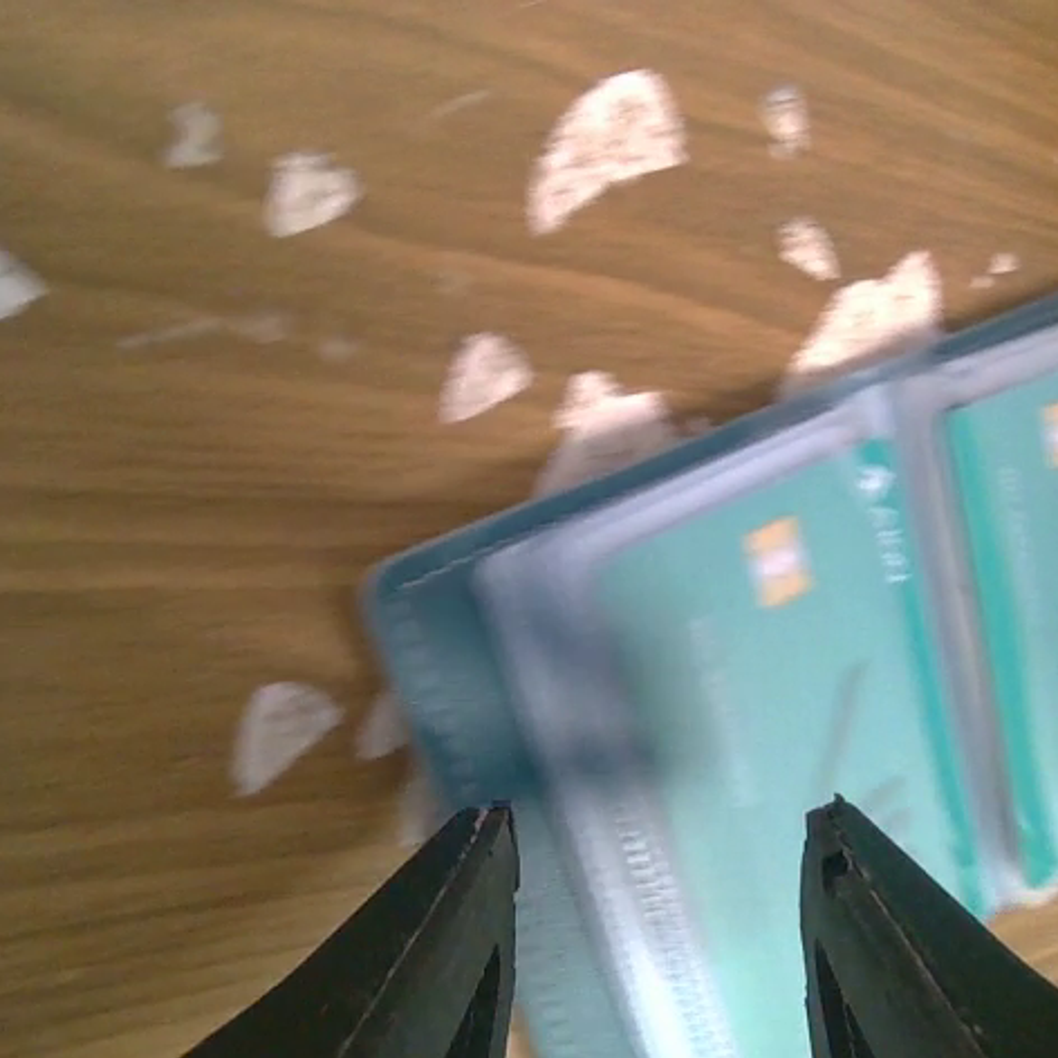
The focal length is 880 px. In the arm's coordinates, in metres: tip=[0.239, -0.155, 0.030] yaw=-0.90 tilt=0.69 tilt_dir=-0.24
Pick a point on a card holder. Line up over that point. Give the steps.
Card holder: at (427, 660)
Spot straight below the gripper: (596, 826)
Error right in the image: about -0.019 m
Error up in the image: about 0.021 m
Image right, in the arm's axes = (cos(yaw), sin(yaw)) = (cos(-0.90), sin(-0.90)) = (0.622, -0.783)
Image up, in the arm's axes = (-sin(yaw), cos(yaw)) = (0.783, 0.622)
Move = error right * image right + error up * image up = -0.019 * (0.622, -0.783) + 0.021 * (0.783, 0.622) = (0.005, 0.028) m
New position = tip + move = (0.239, -0.155) + (0.005, 0.028) = (0.244, -0.127) m
Distance to move = sqrt(0.005^2 + 0.028^2) = 0.028 m
Lined up before the move (within 0.02 m)? 0.028 >= 0.02, so no
